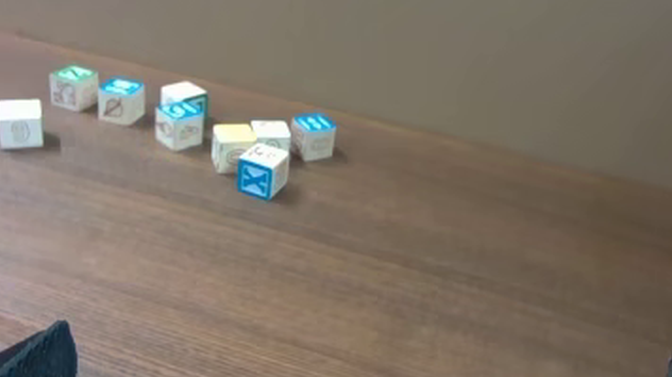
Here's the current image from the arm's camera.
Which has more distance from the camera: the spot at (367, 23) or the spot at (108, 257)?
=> spot at (367, 23)
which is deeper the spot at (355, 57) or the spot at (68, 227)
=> spot at (355, 57)
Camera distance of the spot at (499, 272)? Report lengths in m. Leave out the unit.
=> 0.443
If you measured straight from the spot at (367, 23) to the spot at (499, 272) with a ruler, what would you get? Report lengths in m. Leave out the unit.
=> 0.288
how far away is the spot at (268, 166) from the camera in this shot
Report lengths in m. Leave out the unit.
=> 0.470
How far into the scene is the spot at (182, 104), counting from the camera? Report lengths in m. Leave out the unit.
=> 0.538
